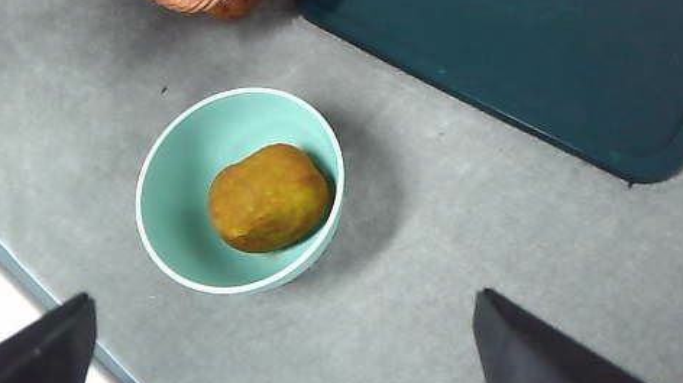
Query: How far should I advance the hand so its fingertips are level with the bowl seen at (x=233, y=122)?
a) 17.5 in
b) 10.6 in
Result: b
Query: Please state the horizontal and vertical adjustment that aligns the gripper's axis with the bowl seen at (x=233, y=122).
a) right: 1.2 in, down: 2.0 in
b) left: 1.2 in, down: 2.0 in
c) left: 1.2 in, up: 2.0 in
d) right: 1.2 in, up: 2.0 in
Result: b
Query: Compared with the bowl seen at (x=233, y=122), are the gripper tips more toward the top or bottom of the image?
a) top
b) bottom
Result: b
